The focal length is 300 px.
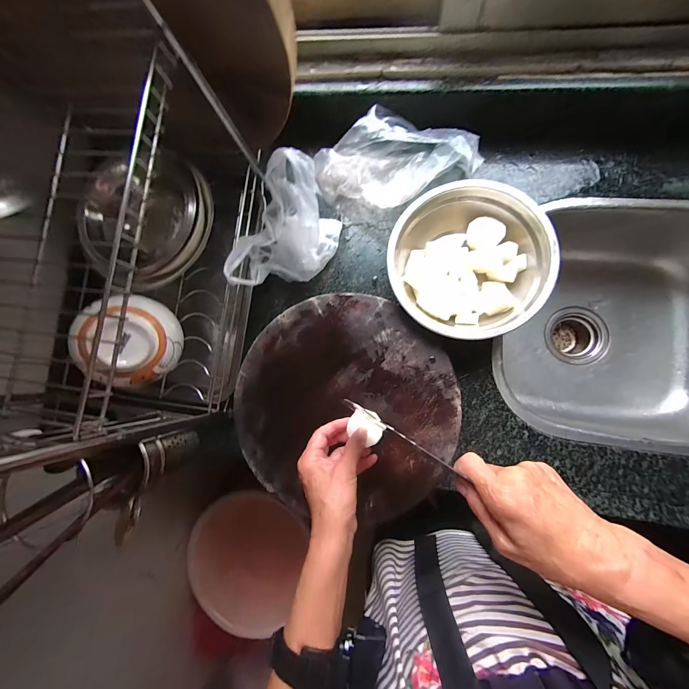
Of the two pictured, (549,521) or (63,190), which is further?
(63,190)

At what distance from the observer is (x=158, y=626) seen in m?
0.78

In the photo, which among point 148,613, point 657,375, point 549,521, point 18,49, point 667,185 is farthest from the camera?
point 148,613

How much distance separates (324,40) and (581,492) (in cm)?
71.4

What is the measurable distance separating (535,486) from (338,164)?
1.539ft

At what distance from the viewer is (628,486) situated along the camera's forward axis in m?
0.40

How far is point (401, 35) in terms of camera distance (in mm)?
408

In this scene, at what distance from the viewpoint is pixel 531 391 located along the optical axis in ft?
1.89

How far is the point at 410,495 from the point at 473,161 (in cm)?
47.1

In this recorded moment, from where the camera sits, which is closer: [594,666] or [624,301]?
[594,666]

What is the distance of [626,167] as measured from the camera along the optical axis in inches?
17.47

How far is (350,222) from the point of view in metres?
0.49

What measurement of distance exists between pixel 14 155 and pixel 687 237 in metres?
0.97

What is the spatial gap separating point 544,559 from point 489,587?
0.440ft

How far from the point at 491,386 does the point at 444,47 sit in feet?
1.55

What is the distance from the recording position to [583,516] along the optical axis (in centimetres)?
23.3

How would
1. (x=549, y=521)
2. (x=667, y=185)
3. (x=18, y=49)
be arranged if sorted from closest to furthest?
(x=549, y=521) → (x=18, y=49) → (x=667, y=185)

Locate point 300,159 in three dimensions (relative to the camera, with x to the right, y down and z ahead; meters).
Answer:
(-0.055, -0.231, 0.377)

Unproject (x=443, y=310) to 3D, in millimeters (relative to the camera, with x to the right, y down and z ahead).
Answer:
(142, -49, 433)

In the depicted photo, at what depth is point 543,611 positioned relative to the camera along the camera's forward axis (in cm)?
28.5

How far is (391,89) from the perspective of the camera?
1.404 ft

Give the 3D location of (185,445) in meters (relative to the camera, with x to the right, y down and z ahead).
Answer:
(-0.195, 0.125, 0.370)

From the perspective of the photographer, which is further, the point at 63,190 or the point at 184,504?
the point at 184,504
